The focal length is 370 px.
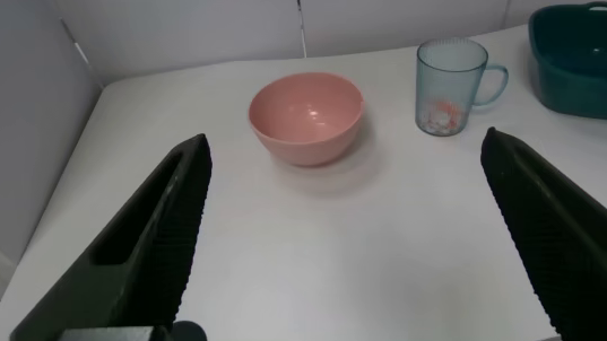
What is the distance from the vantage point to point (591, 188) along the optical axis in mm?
405

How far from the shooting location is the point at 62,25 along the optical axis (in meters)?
0.62

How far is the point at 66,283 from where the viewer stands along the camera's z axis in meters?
0.07

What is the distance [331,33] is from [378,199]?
0.38 metres

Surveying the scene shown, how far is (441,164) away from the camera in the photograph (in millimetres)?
458

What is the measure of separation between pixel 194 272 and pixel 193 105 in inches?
12.39

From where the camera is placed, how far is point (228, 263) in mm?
400

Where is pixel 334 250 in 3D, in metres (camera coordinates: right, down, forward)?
(0.033, 0.085, 0.395)

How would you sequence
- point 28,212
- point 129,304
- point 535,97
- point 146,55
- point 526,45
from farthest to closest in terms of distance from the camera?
point 146,55, point 526,45, point 535,97, point 28,212, point 129,304

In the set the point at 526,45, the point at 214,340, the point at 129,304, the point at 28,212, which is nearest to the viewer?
the point at 129,304

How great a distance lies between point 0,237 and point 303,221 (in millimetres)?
338

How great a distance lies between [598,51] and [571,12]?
0.08m

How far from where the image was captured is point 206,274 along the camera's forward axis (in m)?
0.40

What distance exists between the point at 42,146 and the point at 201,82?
262 millimetres

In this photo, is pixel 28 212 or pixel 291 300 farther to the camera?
pixel 28 212

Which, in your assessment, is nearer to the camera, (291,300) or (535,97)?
(291,300)

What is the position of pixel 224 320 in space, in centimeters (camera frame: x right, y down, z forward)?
(-7.6, 14.4, 35.8)

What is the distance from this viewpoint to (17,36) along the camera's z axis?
0.51 metres

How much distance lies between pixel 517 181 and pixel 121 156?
55.7 centimetres

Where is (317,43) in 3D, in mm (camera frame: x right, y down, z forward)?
(27, -242, 687)

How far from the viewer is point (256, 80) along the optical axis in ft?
2.12

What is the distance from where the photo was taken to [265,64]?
2.231 ft

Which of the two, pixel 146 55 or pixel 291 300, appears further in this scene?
pixel 146 55
